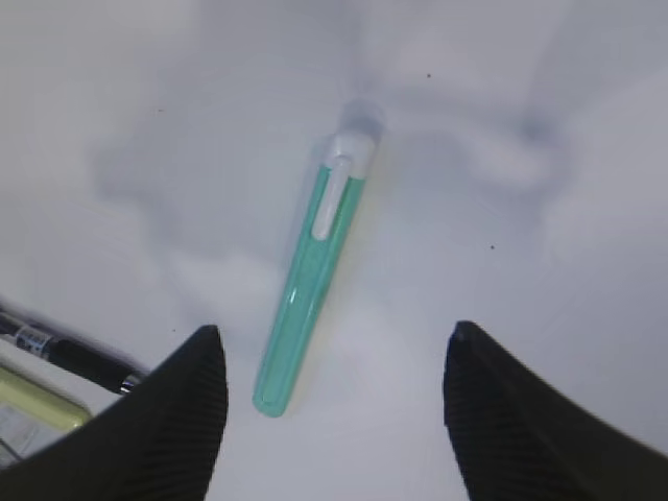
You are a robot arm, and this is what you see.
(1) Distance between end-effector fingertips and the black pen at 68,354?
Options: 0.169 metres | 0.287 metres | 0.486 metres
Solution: 0.169 metres
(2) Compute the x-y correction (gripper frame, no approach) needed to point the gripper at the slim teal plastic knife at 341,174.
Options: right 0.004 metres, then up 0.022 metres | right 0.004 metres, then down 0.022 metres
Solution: right 0.004 metres, then up 0.022 metres
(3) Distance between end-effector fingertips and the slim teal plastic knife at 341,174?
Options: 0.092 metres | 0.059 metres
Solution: 0.059 metres
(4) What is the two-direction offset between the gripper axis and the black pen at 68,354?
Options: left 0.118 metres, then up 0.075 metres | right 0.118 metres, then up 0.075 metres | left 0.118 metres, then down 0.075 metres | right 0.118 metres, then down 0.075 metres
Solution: left 0.118 metres, then down 0.075 metres
